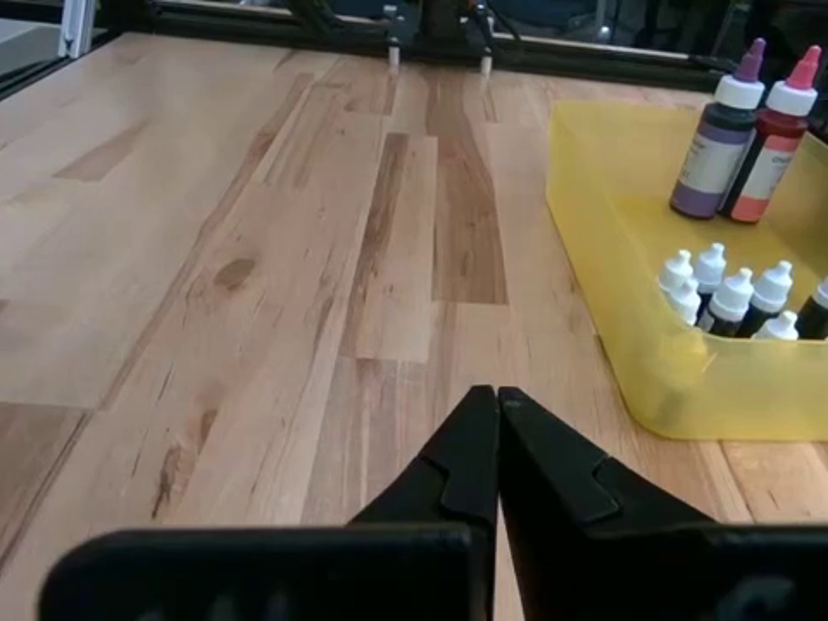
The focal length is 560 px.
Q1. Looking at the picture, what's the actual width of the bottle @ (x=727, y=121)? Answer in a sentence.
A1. Measured across, the bottle @ (x=727, y=121) comes to 37 mm.

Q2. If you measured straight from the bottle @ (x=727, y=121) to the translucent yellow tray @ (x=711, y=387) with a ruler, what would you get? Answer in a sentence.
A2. A straight line from the bottle @ (x=727, y=121) to the translucent yellow tray @ (x=711, y=387) would be 227 mm long.

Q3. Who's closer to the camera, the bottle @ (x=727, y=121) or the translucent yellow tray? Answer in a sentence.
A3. Depth-wise, of the bottle @ (x=727, y=121) and the translucent yellow tray, the nearer is the translucent yellow tray.

